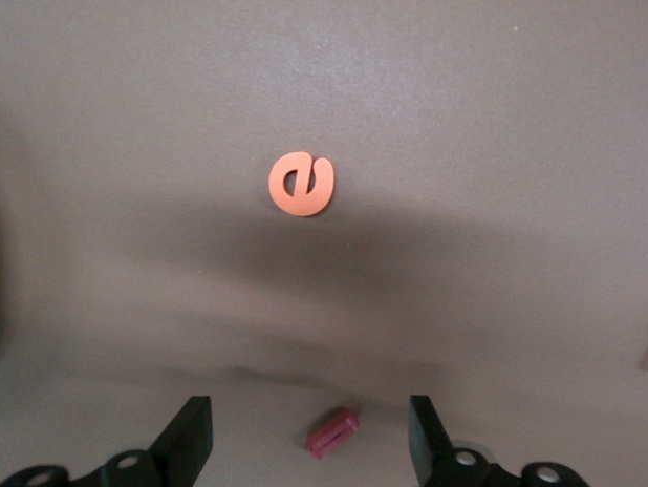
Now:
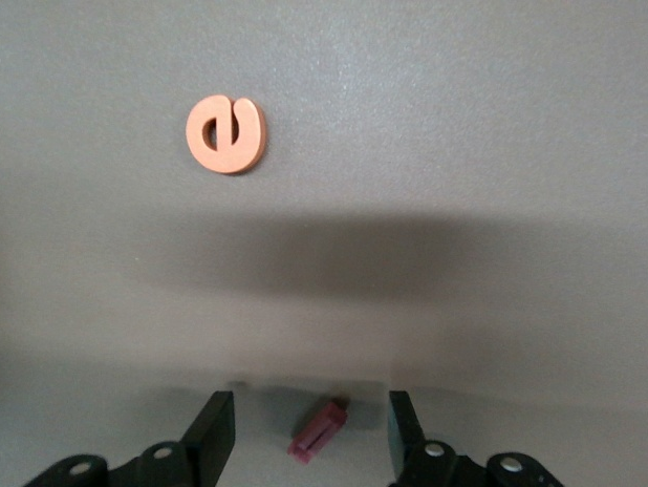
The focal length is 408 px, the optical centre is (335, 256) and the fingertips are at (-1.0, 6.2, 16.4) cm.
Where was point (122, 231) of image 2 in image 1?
[194, 247]
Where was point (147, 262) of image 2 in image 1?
[209, 274]
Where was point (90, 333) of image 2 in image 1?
[141, 325]
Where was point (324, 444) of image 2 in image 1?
[339, 443]
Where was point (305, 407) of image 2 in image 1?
[322, 411]
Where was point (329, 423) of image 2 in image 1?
[345, 428]
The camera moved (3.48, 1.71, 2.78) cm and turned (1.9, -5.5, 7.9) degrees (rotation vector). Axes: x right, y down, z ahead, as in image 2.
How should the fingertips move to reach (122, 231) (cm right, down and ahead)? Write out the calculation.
Same point in image 1: (194, 247)
Lens distortion: small
With the camera's turn undone = (194, 247) rotated by (-1.9, 5.5, -7.9) degrees = (237, 277)
Parallax in x = 237 - 122 = 115 px
Pixels from centre = 237 - 335 = -98 px
Depth = (focal length * move right - pixels from centre * move ahead) / parallax = (408 * 3.48 - (-98) * 2.78) / 115 = (1419.84 - (-272.44)) / 115 = 1692.28 / 115 = 14.7 cm
Right of the camera = (x - centre x) * depth / focal length = (122 - 335) * 14.7 / 408 = -7.7 cm
Down from the camera = (y - centre y) * depth / focal length = (231 - 256) * 14.7 / 408 = -0.9 cm
Offset = (right, down, depth) - fingertips = (-7.7, -0.9, 14.7) - (-1.0, 6.2, 16.4) = (-6.7, -7.1, -1.7) cm
Between the fingers? no
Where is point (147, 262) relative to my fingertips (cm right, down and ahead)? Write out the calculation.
Same point in image 1: (209, 274)
Lens distortion: small
With the camera's turn undone = (209, 274) rotated by (-1.9, 5.5, -7.9) degrees = (255, 301)
Parallax in x = 255 - 147 = 108 px
Pixels from centre = 255 - 335 = -80 px
Depth = (focal length * move right - pixels from centre * move ahead) / parallax = (408 * 3.48 - (-80) * 2.78) / 108 = (1419.84 - (-222.4)) / 108 = 1642.24 / 108 = 15.2 cm
Right of the camera = (x - centre x) * depth / focal length = (147 - 335) * 15.2 / 408 = -7.0 cm
Down from the camera = (y - centre y) * depth / focal length = (262 - 256) * 15.2 / 408 = 0.2 cm
Offset = (right, down, depth) - fingertips = (-7.0, 0.2, 15.2) - (-1.0, 6.2, 16.4) = (-6.0, -6.0, -1.2) cm
Between the fingers? no
